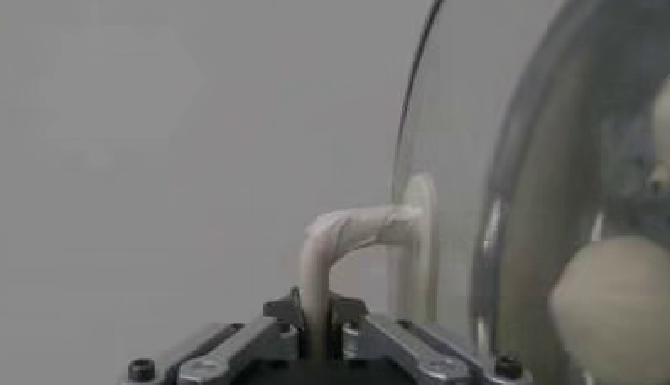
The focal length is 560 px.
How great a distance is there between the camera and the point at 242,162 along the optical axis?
47.0 cm

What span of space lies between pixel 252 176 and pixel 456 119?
7.30 inches

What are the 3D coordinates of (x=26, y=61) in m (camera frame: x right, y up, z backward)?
(-0.261, 0.110, -0.440)

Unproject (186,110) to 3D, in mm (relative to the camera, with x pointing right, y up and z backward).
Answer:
(-127, 70, -462)

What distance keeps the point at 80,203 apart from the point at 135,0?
179 mm

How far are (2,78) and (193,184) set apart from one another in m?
0.18

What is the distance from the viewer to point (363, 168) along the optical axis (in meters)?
0.49

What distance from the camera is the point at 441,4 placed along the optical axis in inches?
19.55

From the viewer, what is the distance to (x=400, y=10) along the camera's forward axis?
0.49 meters

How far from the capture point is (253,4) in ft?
1.54

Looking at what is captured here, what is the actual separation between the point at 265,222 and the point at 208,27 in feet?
0.57

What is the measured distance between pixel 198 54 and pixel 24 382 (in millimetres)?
310

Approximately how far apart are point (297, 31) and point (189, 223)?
7.46 inches

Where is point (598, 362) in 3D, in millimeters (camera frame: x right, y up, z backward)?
(126, -82, -283)

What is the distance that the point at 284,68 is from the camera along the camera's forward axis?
475 millimetres

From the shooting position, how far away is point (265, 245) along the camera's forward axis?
18.61 inches

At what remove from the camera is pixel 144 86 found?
457 mm

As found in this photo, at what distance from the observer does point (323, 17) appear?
18.89 inches
